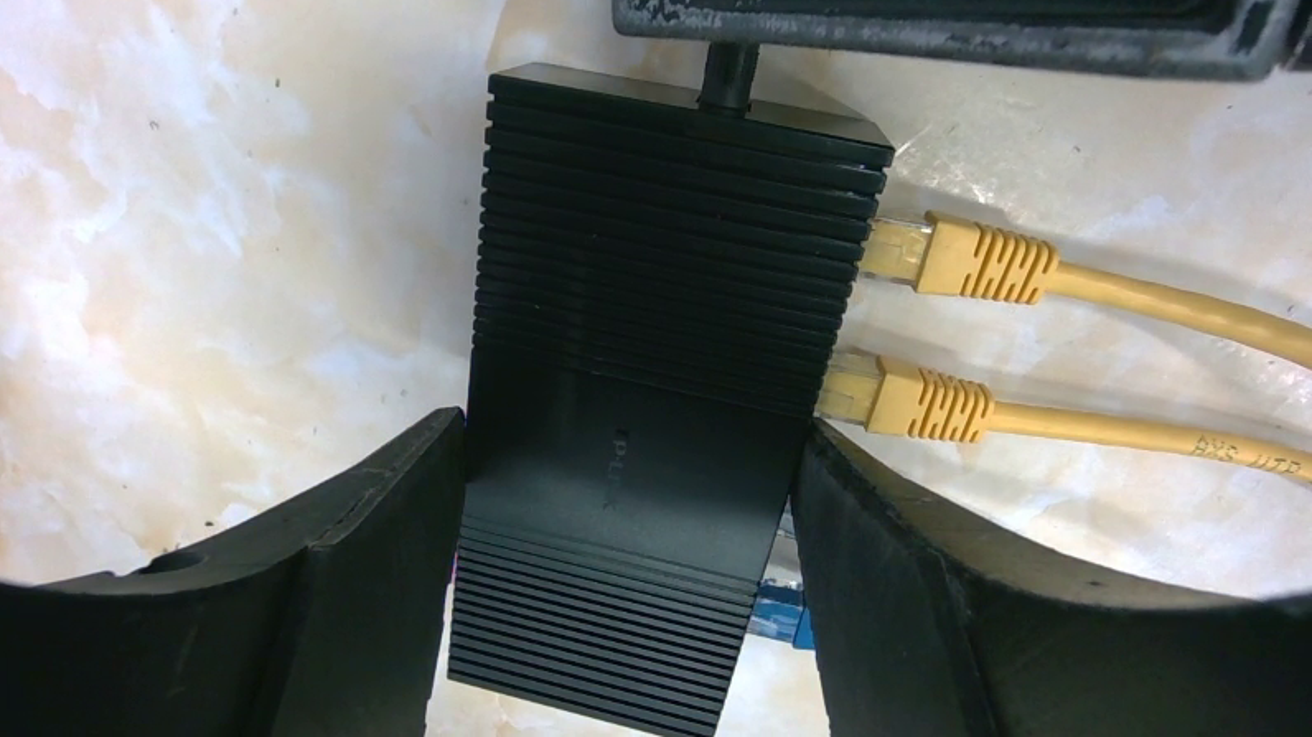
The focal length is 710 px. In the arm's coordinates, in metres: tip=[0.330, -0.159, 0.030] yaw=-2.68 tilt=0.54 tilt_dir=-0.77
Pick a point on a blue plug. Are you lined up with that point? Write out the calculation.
Blue plug: at (775, 615)
Where the gripper would land: (624, 433)
Offset right in the picture ≈ 0.035 m
Offset up in the picture ≈ -0.045 m
Picture right, in the arm's axes = (cos(yaw), sin(yaw)) = (cos(-2.68), sin(-2.68)) = (-0.895, -0.445)
Picture up, in the arm's axes = (-sin(yaw), cos(yaw)) = (0.445, -0.895)
Move = offset right × picture right + offset up × picture up = 0.035 × (-0.895, -0.445) + (-0.045) × (0.445, -0.895) = (-0.051, 0.025) m
Target = tip + move = (0.330, -0.159) + (-0.051, 0.025) = (0.279, -0.134) m
Length of the move = √((-0.051)² + 0.025²) = 0.057 m
Lined up (within 0.02 m)? 0.057 ≥ 0.02, so no
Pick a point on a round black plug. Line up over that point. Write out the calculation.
Round black plug: at (726, 76)
Where the gripper would land: (624, 433)
Offset right in the picture ≈ 0.017 m
Offset up in the picture ≈ 0.071 m
Picture right, in the arm's axes = (cos(yaw), sin(yaw)) = (cos(-2.68), sin(-2.68)) = (-0.895, -0.445)
Picture up, in the arm's axes = (-sin(yaw), cos(yaw)) = (0.445, -0.895)
Move = offset right × picture right + offset up × picture up = 0.017 × (-0.895, -0.445) + 0.071 × (0.445, -0.895) = (0.016, -0.071) m
Target = tip + move = (0.330, -0.159) + (0.016, -0.071) = (0.346, -0.230) m
Length of the move = √(0.016² + (-0.071)²) = 0.073 m
Lined up already (within 0.02 m)? 0.073 ≥ 0.02, so no
